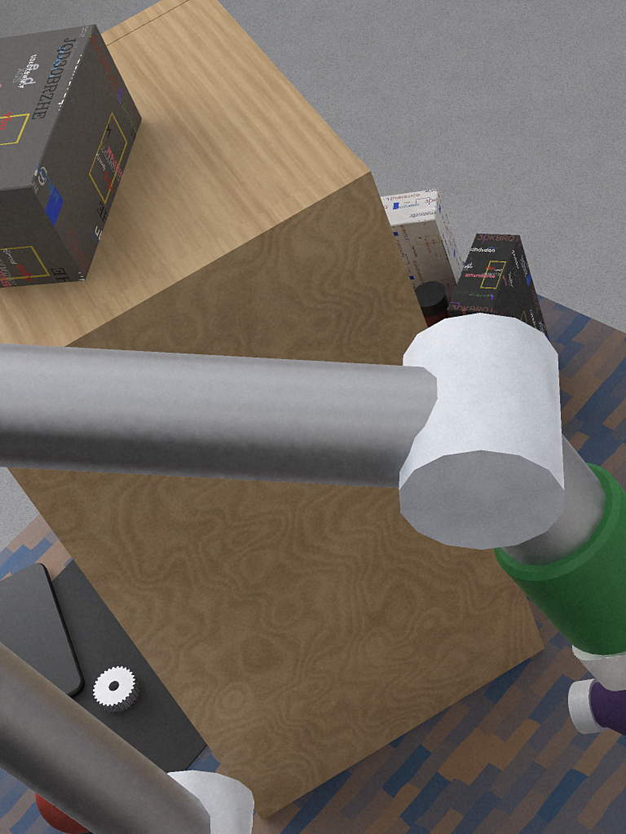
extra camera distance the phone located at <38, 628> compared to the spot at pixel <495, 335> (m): 0.7
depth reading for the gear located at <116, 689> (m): 1.4
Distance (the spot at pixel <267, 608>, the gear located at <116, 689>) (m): 0.3
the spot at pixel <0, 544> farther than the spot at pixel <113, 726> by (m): 1.1
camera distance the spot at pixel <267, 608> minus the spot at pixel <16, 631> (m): -0.3
